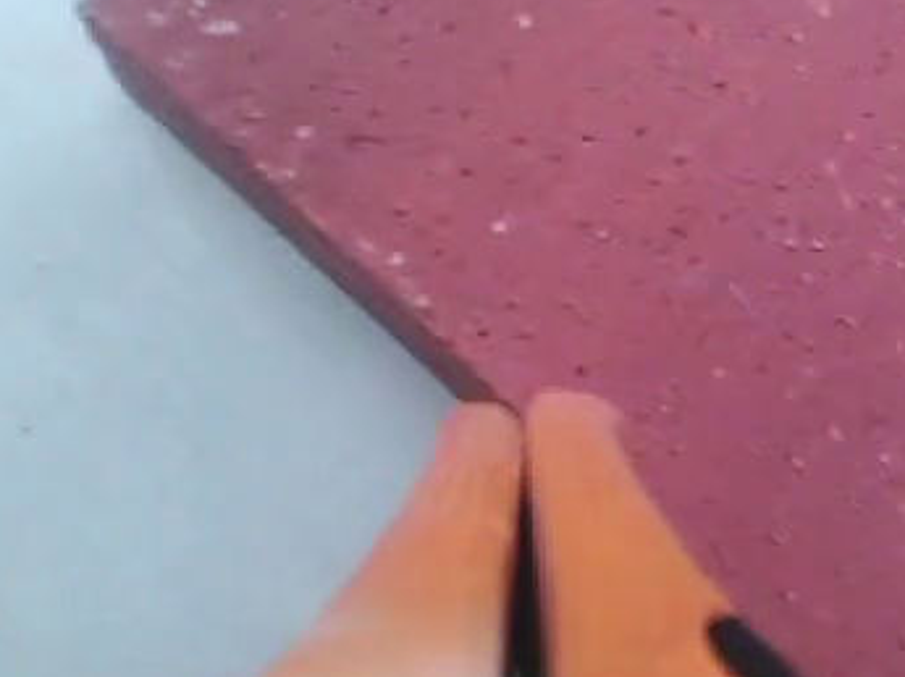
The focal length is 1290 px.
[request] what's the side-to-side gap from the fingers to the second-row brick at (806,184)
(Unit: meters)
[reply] That's 0.044 m to the right.
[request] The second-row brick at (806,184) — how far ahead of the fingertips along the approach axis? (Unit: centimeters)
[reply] Approx. 8.9 cm.
